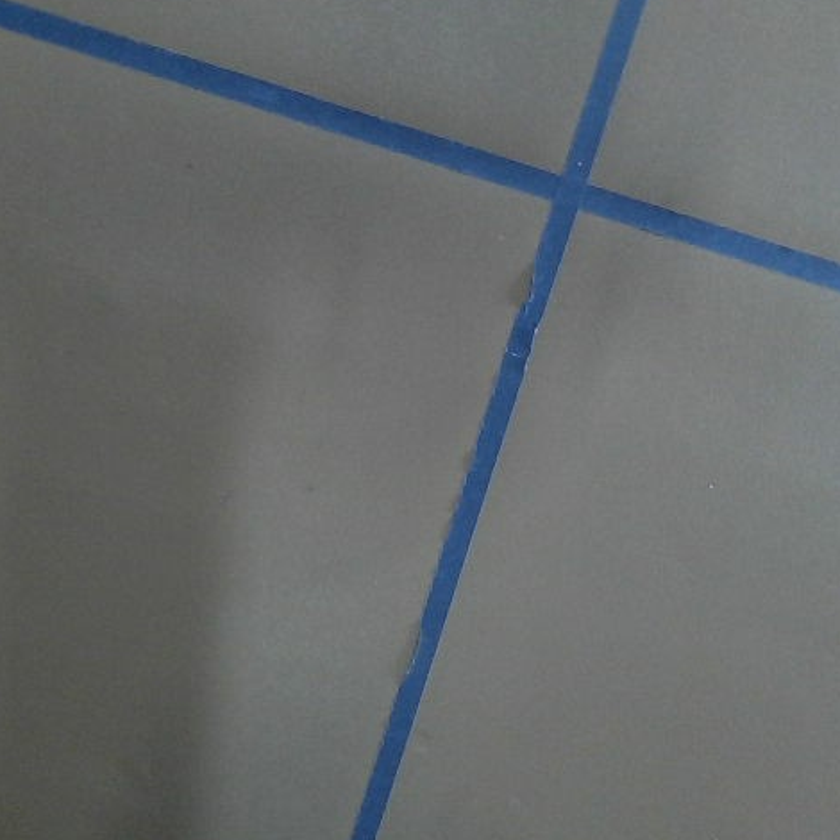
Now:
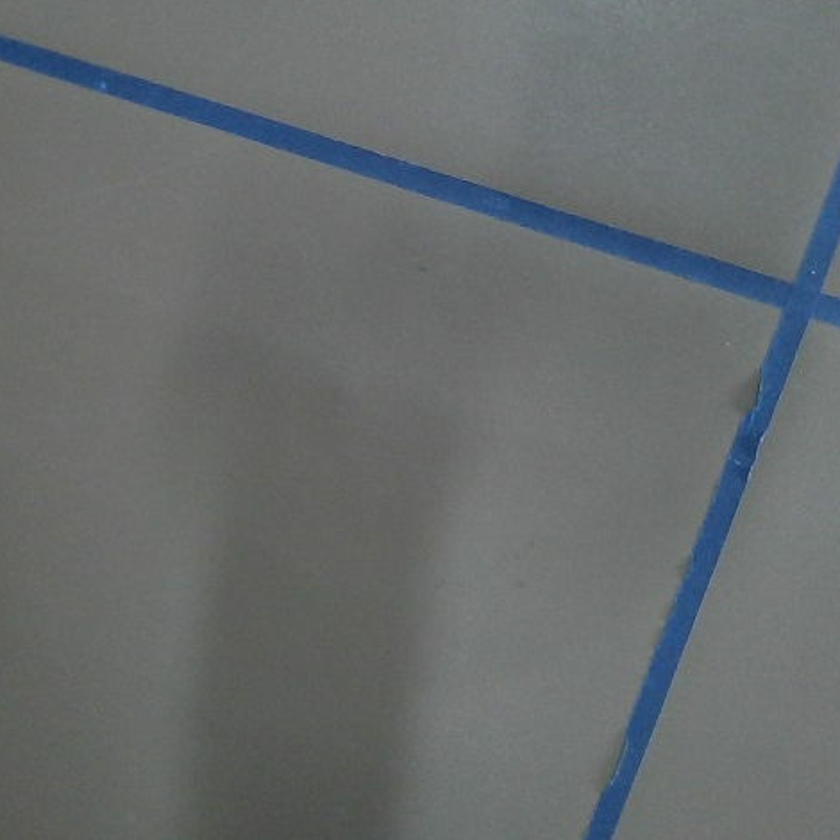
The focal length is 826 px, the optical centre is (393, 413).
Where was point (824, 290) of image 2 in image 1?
[590, 181]
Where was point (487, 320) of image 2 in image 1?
[260, 220]
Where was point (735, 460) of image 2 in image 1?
[512, 352]
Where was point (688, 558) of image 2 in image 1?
[472, 451]
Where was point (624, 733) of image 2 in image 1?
[419, 624]
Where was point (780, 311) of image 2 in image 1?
[549, 204]
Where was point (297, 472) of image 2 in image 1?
[69, 388]
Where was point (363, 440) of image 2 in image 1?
[139, 351]
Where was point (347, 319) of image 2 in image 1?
[111, 221]
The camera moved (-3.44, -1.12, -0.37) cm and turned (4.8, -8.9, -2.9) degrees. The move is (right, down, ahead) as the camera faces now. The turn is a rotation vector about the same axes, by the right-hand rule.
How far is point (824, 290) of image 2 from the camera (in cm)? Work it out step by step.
In image 1: (590, 181)
Lens distortion: small
Corrected for the turn = (590, 181) rotated by (-4.8, 8.9, 2.9) degrees = (737, 258)
Shift in x = 737 − 824 = -87 px
Pixels from centre = 737 − 393 = 344 px
Depth = (focal length × move right − pixels from centre × move ahead) / shift = (826 × (-3.44) − 344 × (-0.37)) / (-87) = (-2841.44 − (-127.28)) / (-87) = -2714.16 / (-87) = 31.2 cm
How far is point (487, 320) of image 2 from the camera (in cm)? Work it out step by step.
In image 1: (260, 220)
Lens distortion: small
Corrected for the turn = (260, 220) rotated by (-4.8, 8.9, 2.9) degrees = (398, 291)
Shift in x = 398 − 487 = -89 px
Pixels from centre = 398 − 393 = 5 px
Depth = (focal length × move right − pixels from centre × move ahead) / shift = (826 × (-3.44) − 5 × (-0.37)) / (-89) = (-2841.44 − (-1.85)) / (-89) = -2839.59 / (-89) = 31.9 cm
